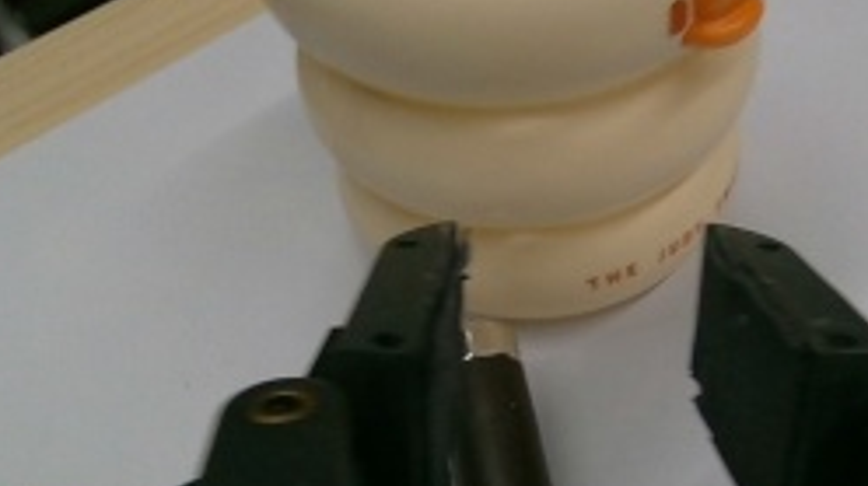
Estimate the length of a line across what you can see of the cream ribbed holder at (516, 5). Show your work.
Actual size ≈ 8.9 cm
Edges: (302, 92), (747, 92)
Apparent size = 747 - 302 = 445 px
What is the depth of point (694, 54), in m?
0.137
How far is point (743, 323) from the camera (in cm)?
8.9
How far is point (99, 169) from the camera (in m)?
0.236
